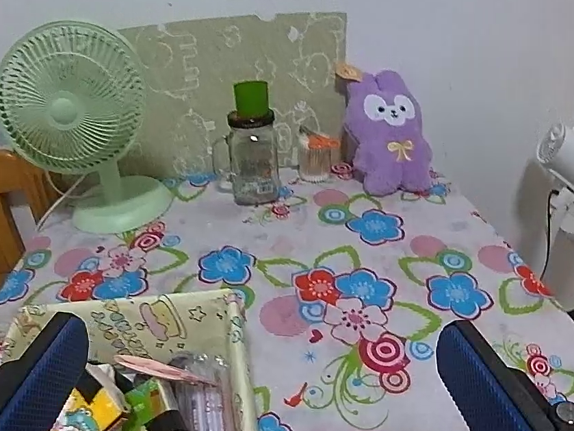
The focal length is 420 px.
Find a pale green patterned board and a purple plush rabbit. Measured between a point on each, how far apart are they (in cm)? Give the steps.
Pale green patterned board: pixel (255, 67), depth ≈ 70.8 cm
Purple plush rabbit: pixel (389, 136), depth ≈ 65.0 cm
Gap across the image ≈ 25.0 cm
Depth gap = 70.8 − 65.0 = 5.8 cm
Straight-line distance = √(gap across the image² + depth gap²) = √(25.0² + 5.8²) = 25.7 cm
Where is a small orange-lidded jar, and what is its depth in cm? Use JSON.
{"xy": [317, 155], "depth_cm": 70.1}
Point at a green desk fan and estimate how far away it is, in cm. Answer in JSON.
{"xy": [71, 114], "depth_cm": 48.2}
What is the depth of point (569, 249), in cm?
98.3
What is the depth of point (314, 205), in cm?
64.8
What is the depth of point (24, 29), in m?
0.629
